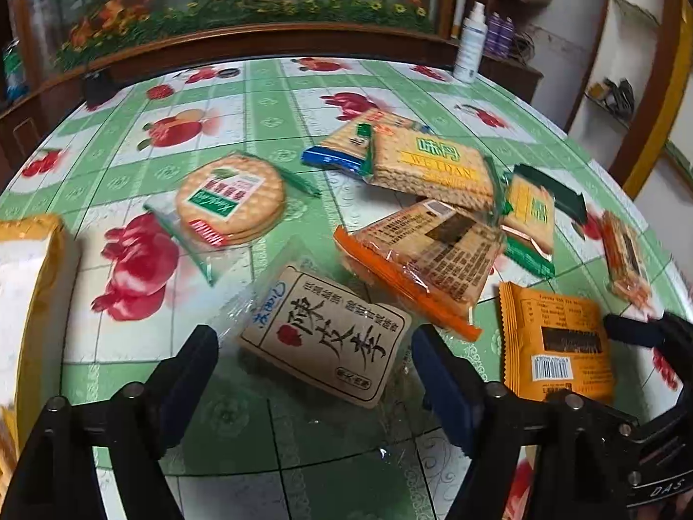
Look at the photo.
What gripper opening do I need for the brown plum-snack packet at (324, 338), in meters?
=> approximately 0.040 m
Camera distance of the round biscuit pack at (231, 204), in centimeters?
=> approximately 17.8 cm
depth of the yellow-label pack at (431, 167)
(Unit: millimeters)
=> approximately 168 mm
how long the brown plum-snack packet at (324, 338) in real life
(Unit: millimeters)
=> approximately 57 mm
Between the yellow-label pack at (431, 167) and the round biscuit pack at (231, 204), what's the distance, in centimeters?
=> approximately 12.4 cm
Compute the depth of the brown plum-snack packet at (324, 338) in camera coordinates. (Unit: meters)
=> approximately 0.109 m
